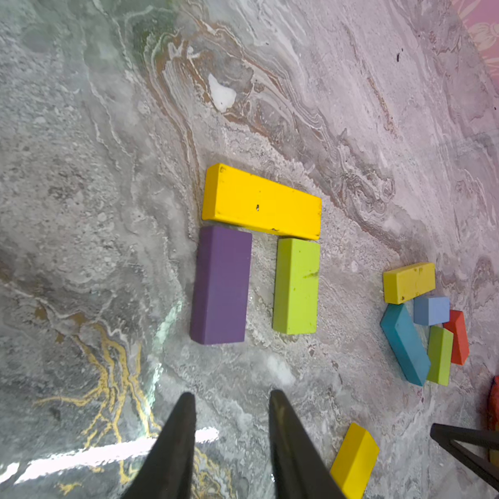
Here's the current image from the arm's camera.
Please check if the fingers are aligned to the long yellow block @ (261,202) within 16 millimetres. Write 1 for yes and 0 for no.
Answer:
0
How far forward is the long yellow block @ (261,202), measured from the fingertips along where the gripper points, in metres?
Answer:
0.103 metres
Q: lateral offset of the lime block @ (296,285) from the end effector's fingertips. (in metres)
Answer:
right: 0.043 metres
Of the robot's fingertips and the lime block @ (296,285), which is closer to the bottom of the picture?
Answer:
the robot's fingertips
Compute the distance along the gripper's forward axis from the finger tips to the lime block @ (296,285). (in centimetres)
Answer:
9.5 centimetres
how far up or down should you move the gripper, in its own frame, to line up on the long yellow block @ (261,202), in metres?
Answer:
up: 0.032 metres
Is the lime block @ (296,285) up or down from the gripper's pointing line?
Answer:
down
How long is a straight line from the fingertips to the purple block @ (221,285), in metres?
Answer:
0.067 metres
